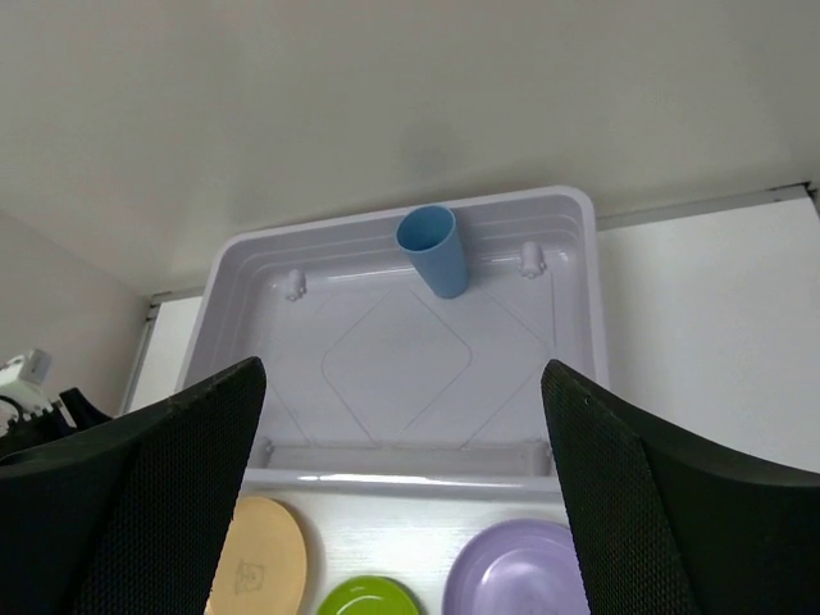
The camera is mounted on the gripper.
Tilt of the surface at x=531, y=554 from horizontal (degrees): 1°
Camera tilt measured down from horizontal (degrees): 55°
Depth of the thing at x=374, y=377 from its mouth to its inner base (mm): 108 mm
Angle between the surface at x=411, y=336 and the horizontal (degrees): 0°
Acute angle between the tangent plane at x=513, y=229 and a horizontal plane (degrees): 83°
